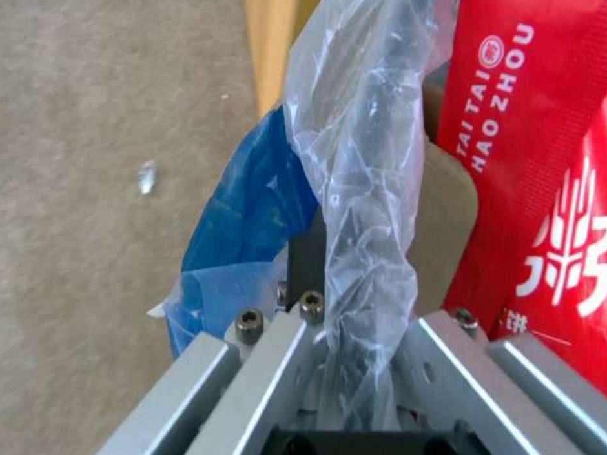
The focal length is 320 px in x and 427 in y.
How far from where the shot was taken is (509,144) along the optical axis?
0.108 meters

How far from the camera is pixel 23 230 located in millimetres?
383

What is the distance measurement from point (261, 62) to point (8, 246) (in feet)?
1.218

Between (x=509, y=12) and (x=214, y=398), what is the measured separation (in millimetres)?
121

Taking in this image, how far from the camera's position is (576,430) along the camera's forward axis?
0.212ft

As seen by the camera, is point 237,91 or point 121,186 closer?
point 121,186

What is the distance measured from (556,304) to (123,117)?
51.2 cm

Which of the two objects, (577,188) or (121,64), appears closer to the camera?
(577,188)

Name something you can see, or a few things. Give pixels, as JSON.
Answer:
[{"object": "liner", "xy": [367, 154]}]

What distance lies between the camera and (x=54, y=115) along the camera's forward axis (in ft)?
1.424

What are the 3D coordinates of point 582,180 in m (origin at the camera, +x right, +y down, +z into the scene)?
(0.087, -0.011, 0.098)

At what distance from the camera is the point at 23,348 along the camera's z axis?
1.138 feet

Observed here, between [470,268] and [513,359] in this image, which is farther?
[470,268]

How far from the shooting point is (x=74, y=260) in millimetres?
385

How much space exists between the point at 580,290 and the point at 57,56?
613mm

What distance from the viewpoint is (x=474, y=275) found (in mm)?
124

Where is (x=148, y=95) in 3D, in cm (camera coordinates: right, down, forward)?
(-23.3, -15.0, 47.5)

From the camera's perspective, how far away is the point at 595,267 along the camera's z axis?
9.8 centimetres
